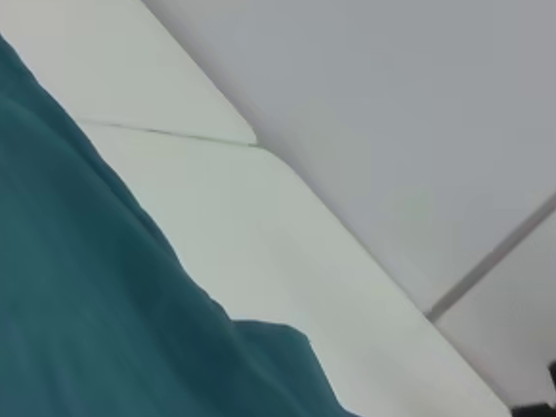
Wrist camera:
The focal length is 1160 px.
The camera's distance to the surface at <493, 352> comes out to 0.837 m.
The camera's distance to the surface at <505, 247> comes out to 0.830 m.
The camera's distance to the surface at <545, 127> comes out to 0.812 m.
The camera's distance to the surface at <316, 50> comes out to 0.886 m.
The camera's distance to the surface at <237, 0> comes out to 0.915 m.
